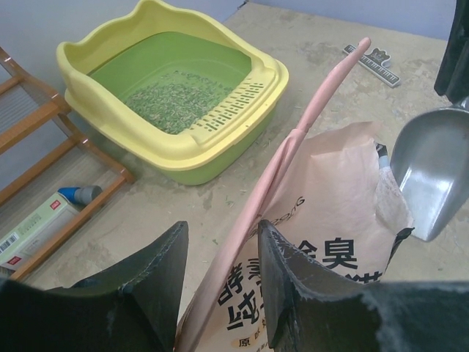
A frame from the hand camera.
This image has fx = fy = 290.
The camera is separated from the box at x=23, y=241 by 38 centimetres.
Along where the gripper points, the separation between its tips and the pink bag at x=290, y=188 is 2 centimetres.
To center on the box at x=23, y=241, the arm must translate left.
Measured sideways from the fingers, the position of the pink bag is 4 centimetres right.
